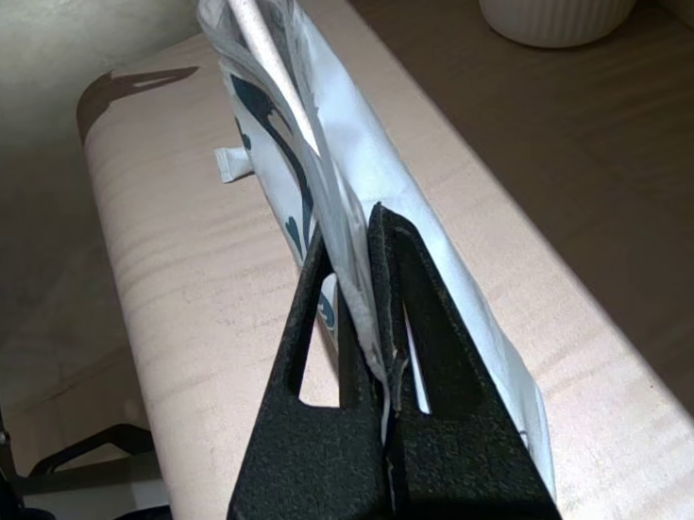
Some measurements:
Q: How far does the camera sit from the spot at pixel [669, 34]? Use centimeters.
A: 35.9
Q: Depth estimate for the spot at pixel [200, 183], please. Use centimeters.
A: 35.8
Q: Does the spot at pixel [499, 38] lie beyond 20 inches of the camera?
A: no
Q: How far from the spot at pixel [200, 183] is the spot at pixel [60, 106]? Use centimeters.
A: 150.5
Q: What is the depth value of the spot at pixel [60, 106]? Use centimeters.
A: 163.2
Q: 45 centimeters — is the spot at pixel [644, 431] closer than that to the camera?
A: yes
